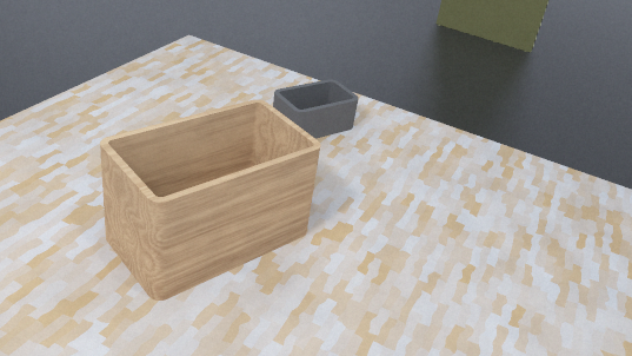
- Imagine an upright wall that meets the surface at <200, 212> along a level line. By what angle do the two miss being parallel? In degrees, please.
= 0
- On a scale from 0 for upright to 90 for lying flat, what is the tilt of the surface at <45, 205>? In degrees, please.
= 90
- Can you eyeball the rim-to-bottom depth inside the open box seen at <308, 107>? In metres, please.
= 0.045
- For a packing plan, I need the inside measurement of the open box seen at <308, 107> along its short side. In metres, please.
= 0.059
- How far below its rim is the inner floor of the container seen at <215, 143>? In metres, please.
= 0.117
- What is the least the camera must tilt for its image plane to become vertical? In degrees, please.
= 35
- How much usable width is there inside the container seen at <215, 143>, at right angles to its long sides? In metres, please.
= 0.108
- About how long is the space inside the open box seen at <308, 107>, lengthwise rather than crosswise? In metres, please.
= 0.104
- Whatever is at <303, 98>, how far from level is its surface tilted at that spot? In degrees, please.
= 90
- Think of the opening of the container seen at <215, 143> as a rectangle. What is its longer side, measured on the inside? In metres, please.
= 0.187
